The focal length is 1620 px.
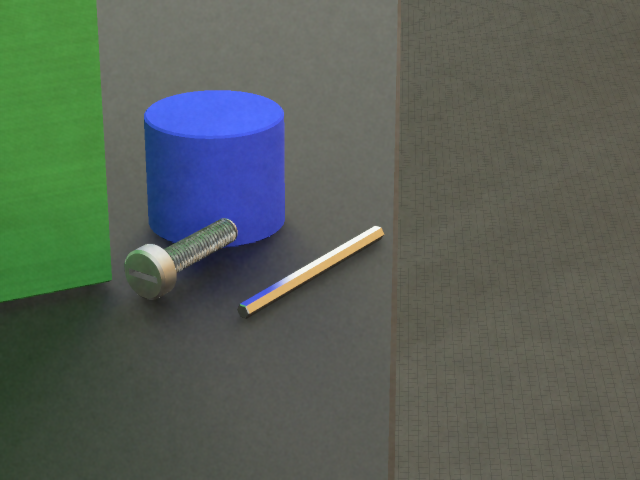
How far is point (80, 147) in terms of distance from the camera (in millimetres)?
560

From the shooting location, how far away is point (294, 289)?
0.58m

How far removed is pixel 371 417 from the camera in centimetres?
50.1

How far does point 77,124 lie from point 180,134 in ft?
0.18

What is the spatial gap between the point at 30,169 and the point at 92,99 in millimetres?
32

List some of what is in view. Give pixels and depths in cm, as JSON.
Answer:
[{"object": "bolt", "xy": [163, 265], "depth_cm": 56.8}]

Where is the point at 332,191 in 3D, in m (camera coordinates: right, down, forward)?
(0.005, -0.020, 0.670)

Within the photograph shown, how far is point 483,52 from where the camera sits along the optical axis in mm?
3579

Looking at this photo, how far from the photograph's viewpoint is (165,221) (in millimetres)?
620

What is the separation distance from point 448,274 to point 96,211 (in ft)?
6.49

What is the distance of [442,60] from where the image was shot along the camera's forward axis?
3.53 m

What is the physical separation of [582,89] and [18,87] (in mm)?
2891

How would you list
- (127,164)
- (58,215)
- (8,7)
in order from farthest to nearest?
(127,164) > (58,215) > (8,7)

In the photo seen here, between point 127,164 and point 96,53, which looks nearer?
point 96,53

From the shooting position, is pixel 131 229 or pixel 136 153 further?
pixel 136 153

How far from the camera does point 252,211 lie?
2.019ft

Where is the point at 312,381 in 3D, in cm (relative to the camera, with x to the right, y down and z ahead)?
(-0.2, 4.6, 52.2)

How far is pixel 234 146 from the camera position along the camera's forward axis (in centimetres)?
60.1
